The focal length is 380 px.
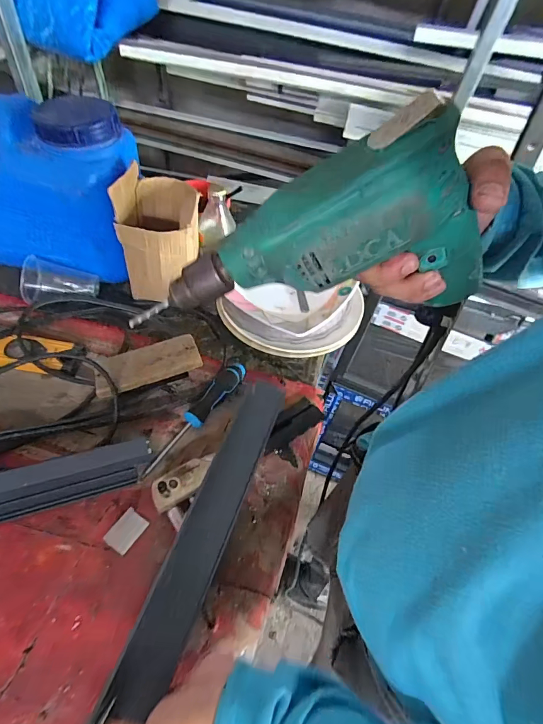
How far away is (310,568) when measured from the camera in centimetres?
93.8

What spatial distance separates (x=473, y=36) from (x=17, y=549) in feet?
3.740

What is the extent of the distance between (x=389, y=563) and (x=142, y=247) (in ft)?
1.665

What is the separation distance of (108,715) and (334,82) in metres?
1.008

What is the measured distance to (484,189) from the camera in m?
0.214

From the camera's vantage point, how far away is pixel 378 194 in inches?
7.97

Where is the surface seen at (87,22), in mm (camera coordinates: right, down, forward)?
(-404, -743, 833)

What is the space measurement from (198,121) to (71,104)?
3.130ft

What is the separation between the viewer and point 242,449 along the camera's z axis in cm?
50.3

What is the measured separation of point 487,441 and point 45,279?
67.1 cm

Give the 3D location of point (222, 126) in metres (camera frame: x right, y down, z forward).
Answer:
(-0.173, -0.823, 1.331)

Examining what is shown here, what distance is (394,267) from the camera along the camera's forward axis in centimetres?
25.6

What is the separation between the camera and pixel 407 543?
0.249 m

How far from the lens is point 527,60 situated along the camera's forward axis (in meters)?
0.801

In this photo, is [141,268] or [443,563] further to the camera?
[141,268]

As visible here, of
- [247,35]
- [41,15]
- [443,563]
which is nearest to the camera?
[443,563]

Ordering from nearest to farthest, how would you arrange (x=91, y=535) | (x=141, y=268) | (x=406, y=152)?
(x=406, y=152) → (x=91, y=535) → (x=141, y=268)

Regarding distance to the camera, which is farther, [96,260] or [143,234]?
[96,260]

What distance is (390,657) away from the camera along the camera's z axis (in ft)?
0.919

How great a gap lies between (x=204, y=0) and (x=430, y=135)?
1.221 m

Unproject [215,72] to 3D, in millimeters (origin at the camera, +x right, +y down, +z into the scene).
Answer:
(-123, -631, 828)

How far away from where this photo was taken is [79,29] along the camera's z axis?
846 millimetres

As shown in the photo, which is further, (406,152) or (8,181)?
(8,181)
